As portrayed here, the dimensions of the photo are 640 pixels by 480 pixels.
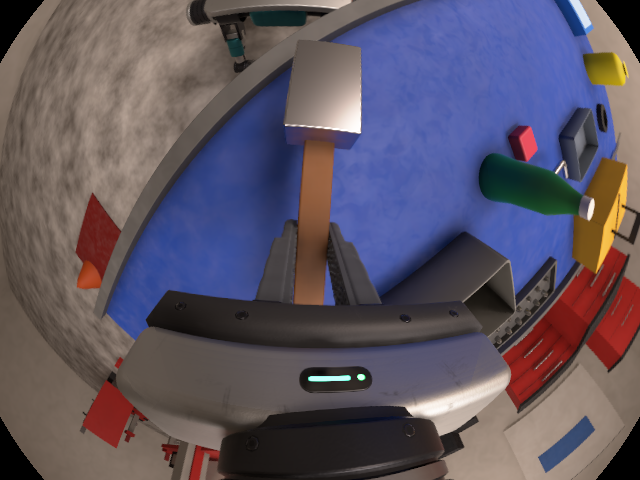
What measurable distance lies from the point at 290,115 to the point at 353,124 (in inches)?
1.89

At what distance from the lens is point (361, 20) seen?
0.191m

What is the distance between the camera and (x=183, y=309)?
65mm

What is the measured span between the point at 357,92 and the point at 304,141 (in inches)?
2.43

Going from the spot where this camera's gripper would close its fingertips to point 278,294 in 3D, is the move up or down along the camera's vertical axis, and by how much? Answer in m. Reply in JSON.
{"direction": "down", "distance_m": 0.032}

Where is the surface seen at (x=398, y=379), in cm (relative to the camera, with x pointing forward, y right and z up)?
(4.9, 2.1, -3.8)

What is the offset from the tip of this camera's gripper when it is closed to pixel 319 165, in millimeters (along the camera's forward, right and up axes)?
(-33, 8, 54)

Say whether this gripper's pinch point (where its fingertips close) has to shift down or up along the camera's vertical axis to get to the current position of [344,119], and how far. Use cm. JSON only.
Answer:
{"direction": "up", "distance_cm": 8.5}

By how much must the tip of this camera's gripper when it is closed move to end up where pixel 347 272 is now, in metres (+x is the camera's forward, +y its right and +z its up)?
(-0.086, 0.024, -0.025)

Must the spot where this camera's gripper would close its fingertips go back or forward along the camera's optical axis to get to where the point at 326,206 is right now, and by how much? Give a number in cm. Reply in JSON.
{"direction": "back", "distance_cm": 3.1}

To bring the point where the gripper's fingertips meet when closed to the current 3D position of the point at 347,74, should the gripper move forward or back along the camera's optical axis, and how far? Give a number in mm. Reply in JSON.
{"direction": "back", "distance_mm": 60}

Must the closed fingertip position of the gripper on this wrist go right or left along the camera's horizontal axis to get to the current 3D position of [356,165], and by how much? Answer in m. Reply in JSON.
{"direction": "right", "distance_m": 0.059}

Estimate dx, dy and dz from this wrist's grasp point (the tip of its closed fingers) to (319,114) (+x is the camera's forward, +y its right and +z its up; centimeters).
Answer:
(-6.0, 0.8, 8.8)

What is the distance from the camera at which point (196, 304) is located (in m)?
0.069

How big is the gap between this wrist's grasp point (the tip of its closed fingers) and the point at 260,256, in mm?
157

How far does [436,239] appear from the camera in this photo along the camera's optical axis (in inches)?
13.58

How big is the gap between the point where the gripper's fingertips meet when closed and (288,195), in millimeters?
116

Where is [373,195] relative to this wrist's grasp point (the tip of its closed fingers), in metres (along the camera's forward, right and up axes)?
(0.102, 0.086, 0.058)

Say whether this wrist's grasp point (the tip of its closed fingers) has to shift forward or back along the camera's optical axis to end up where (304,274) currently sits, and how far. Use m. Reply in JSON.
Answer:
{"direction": "back", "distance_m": 0.030}

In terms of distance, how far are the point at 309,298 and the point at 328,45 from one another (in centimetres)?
22.8
